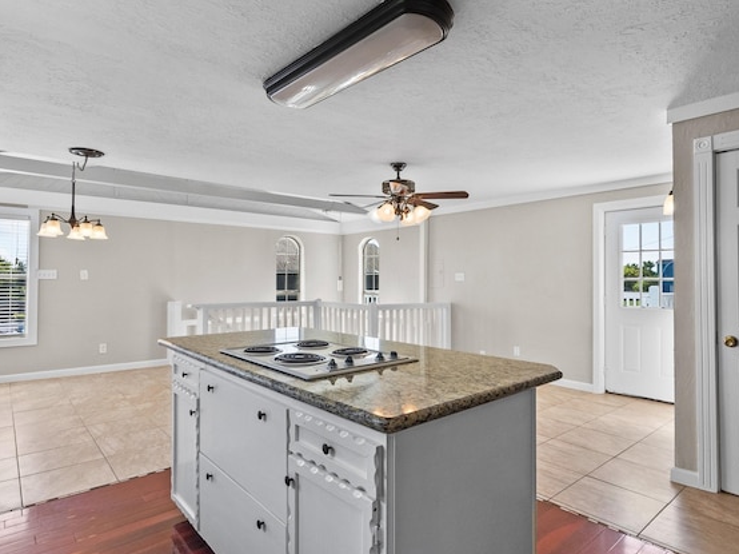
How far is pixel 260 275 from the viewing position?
7.55 m

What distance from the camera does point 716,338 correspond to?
2649 millimetres

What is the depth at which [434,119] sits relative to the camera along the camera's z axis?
302cm

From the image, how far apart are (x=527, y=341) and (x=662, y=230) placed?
1.94 m

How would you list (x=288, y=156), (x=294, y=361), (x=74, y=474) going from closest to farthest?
(x=294, y=361) → (x=74, y=474) → (x=288, y=156)

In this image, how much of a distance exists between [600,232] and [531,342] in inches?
60.8

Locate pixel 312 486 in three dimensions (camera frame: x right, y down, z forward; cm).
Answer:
(-18, 67, 142)

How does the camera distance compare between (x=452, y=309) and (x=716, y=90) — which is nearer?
(x=716, y=90)

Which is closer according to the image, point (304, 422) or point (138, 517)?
point (304, 422)

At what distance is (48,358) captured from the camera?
5.72m

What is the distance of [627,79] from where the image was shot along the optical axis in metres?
2.39

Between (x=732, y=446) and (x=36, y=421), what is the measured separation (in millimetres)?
5403

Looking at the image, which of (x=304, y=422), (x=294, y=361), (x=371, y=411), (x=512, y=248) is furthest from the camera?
(x=512, y=248)

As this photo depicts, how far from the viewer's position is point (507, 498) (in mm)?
1536

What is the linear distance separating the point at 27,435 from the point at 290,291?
470 centimetres

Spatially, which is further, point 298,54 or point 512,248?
point 512,248

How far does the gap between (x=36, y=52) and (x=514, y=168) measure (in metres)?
3.70

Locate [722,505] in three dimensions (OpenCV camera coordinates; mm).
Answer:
(2028, 1310, 2489)

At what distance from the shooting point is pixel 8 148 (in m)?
3.77

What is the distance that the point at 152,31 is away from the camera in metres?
1.94

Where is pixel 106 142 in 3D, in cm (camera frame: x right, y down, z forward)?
(-211, -108, 361)

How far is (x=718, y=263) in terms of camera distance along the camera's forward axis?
265 cm

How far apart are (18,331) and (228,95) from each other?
16.0 ft
